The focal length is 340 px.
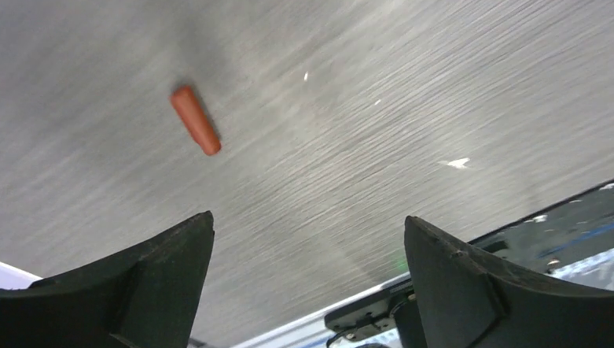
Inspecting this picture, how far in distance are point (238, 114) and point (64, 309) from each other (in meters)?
0.148

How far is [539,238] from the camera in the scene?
0.307 metres

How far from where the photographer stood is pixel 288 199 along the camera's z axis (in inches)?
9.76

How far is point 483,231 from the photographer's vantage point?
0.972 ft

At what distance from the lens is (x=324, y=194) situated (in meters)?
0.248

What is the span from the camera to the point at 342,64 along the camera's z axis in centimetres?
18.5

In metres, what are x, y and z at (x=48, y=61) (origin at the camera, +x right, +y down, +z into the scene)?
(-0.129, -0.056, 0.171)

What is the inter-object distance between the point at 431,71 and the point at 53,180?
242 mm

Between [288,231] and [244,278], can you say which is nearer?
[288,231]

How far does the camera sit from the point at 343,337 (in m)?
0.382

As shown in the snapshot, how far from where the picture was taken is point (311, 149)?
220mm

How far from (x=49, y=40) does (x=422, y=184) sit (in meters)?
0.237

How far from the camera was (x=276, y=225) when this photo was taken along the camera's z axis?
265mm

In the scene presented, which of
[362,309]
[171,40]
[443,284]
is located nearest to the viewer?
[443,284]

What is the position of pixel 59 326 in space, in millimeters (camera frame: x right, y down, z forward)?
(-46, 29, 63)

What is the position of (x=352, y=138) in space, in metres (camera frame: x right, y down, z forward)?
(0.029, -0.022, 0.217)

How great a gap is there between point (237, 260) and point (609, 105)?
0.293 meters

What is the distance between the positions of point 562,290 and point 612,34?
203mm

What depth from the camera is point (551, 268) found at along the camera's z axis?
1.111ft

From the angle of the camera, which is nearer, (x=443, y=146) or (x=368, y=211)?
(x=443, y=146)

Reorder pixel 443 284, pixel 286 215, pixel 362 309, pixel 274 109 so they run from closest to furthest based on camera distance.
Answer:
pixel 443 284 → pixel 274 109 → pixel 286 215 → pixel 362 309

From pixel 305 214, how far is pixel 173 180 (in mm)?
97

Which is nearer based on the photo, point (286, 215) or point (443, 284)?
point (443, 284)
